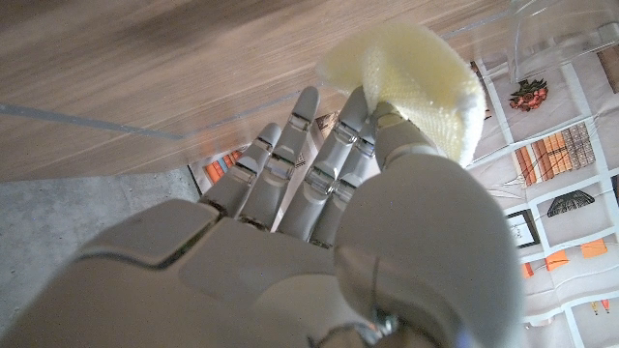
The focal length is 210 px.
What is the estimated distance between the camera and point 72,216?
38.8 centimetres

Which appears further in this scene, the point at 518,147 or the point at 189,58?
the point at 518,147

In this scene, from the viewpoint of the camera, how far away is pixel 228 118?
14.81 inches

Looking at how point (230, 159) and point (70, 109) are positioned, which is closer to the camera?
point (70, 109)

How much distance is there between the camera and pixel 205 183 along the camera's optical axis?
2.229 feet

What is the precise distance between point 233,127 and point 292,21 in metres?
0.28

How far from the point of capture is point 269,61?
243mm

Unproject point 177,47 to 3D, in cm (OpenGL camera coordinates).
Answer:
(-11.1, 10.1, -17.5)

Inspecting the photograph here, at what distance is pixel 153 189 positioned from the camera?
1.909 feet

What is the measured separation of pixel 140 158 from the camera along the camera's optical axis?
42.3 cm

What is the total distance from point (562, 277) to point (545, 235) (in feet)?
0.41

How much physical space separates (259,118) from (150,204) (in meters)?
0.38

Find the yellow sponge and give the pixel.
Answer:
(411,81)

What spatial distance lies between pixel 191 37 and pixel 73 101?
0.13 meters

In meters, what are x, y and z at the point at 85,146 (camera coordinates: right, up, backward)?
(-0.312, 0.045, -0.294)

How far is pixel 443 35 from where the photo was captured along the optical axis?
34.0 cm

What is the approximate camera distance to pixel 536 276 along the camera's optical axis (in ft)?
2.02

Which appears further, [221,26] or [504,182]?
[504,182]
